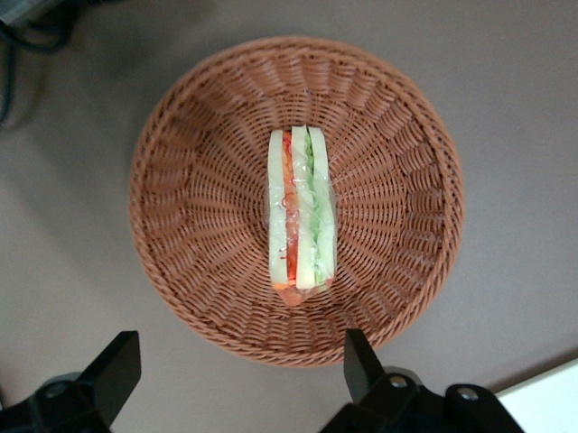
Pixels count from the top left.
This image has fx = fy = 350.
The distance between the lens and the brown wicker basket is 347 mm.
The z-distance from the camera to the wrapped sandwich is 250 mm.
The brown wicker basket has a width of 288 mm.
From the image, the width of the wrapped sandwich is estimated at 49 mm.
